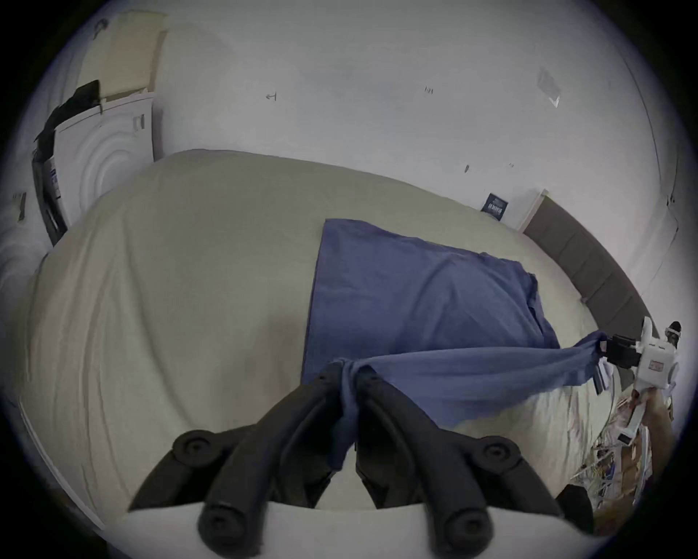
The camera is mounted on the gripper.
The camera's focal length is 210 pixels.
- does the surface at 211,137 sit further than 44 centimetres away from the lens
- Yes
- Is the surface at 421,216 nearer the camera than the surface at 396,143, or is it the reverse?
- Looking at the surface at 421,216 and the surface at 396,143, the camera sits closer to the surface at 421,216.
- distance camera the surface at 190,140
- The surface at 190,140 has a depth from the camera of 65.5 centimetres.
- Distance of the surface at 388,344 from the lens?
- Looking through the camera, the surface at 388,344 is about 24.0 centimetres away.
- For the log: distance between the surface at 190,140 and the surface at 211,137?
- From the surface at 190,140 to the surface at 211,137 it is 13.4 centimetres.
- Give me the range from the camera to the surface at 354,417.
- By my estimate, the surface at 354,417 is 8.3 centimetres from the camera.
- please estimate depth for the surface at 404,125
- The surface at 404,125 appears at a camera distance of 71.4 centimetres.
